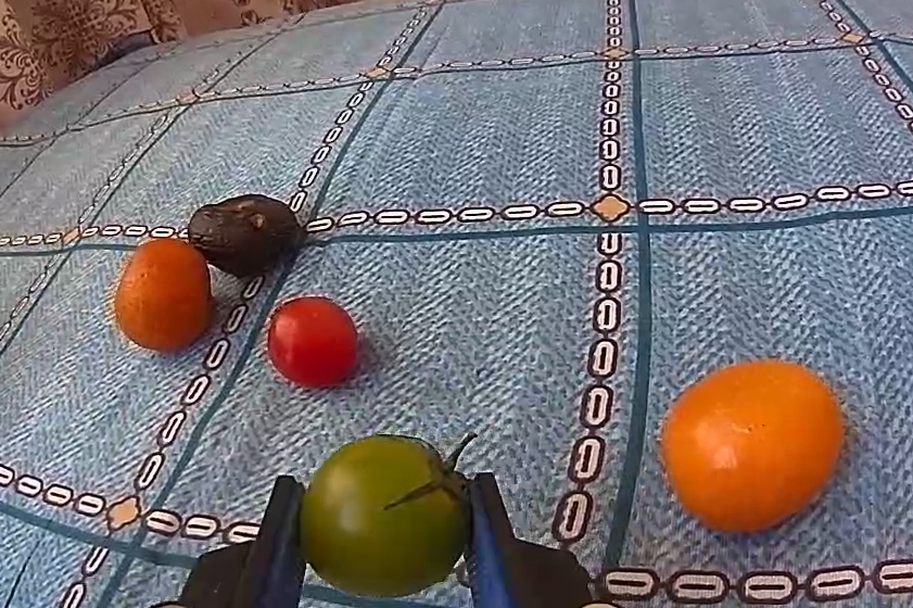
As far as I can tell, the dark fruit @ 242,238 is 9.0in from the camera.
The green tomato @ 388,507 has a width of 1.1in.
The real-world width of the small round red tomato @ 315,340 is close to 1.0in.
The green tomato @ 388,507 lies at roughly 4.0in from the camera.
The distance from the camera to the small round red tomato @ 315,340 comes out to 7.3in.
